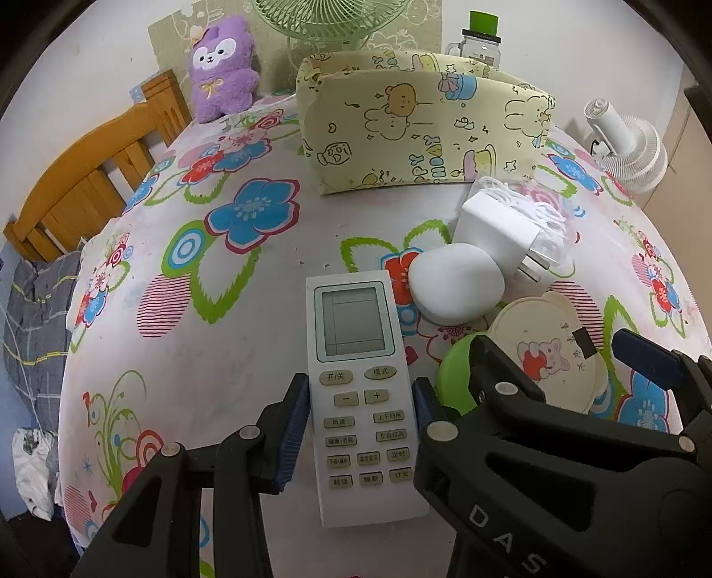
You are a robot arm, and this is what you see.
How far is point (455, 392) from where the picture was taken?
approx. 12 cm
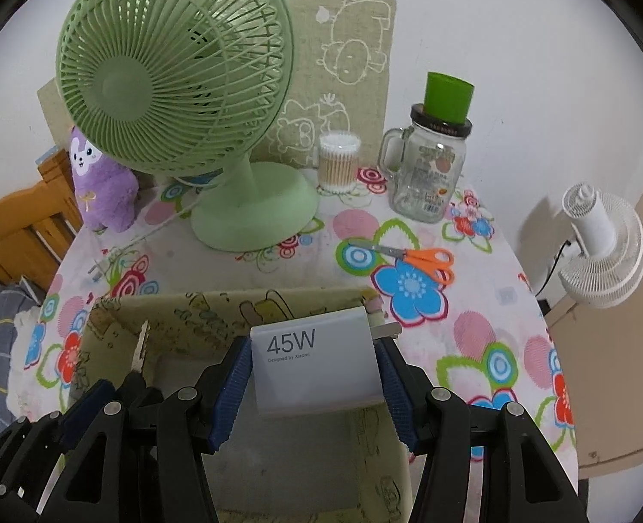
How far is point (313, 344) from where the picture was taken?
approx. 11 cm
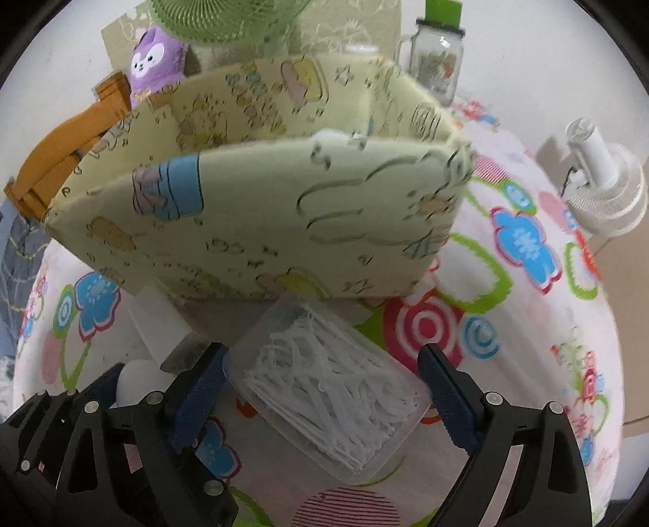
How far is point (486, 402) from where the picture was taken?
approx. 6 cm
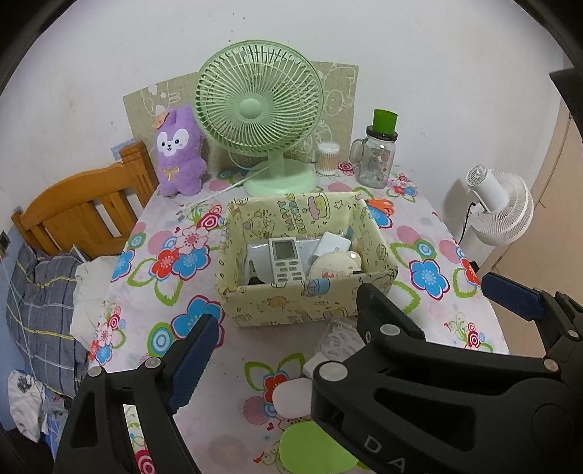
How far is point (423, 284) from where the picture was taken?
approx. 32 cm
